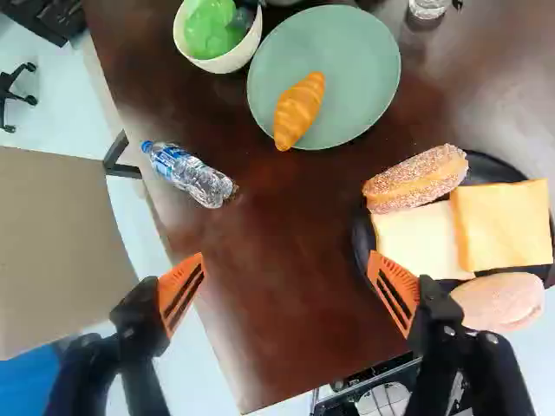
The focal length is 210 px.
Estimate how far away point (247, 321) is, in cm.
35.7
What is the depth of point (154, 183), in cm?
42.2
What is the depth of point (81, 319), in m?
0.439
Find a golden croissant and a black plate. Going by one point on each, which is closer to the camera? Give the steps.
Golden croissant: at (298, 112), depth ≈ 31.5 cm
Black plate: at (501, 170), depth ≈ 27.8 cm
Depths: 27.8 < 31.5
Closer to the camera: black plate
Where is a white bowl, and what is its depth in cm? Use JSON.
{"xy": [228, 61], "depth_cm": 35.7}
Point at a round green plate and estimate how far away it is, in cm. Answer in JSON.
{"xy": [368, 74], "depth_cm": 33.9}
